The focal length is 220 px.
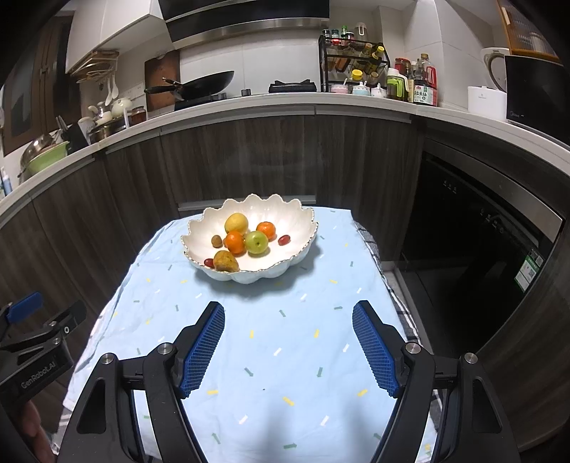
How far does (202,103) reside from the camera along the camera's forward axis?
76.7 cm

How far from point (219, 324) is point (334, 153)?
735 millimetres

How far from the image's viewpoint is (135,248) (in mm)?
1002

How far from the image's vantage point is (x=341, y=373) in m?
0.25

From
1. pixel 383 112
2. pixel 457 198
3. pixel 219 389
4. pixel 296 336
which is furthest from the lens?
pixel 383 112

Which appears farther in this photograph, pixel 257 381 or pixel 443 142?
pixel 443 142

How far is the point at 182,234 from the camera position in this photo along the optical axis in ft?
1.79

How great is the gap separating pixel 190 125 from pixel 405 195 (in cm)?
86.9

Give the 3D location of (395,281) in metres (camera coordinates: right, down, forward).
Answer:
(0.521, 0.173, 0.975)

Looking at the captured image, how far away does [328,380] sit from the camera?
241 millimetres

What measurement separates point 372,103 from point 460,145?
31.4 centimetres

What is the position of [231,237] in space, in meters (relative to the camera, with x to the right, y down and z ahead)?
(-0.117, -0.018, 0.440)

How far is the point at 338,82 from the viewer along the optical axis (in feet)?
2.64

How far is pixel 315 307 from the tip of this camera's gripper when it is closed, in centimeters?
22.8

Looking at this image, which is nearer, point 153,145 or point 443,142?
point 443,142

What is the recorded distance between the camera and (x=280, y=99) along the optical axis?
0.59m

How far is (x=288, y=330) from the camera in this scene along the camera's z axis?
314 millimetres

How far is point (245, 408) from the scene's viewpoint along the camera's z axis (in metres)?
0.21

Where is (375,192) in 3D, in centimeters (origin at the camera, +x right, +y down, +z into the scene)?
(33.9, -20.6, 79.4)

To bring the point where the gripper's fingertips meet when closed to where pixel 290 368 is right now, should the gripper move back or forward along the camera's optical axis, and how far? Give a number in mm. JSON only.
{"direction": "forward", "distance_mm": 132}

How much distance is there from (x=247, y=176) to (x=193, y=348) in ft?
2.53

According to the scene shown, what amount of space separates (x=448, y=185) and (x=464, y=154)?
0.388 ft

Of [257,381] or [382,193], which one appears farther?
[382,193]

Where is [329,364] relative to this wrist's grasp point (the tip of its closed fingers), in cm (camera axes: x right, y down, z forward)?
(5.4, 12.2, 13.1)

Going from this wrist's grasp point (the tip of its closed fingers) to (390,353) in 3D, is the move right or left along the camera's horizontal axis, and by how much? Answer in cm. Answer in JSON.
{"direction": "right", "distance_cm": 3.9}

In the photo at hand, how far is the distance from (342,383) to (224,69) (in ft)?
4.72

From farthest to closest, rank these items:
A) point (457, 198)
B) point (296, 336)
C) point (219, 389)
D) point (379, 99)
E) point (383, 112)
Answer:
point (383, 112) > point (379, 99) > point (457, 198) > point (296, 336) > point (219, 389)
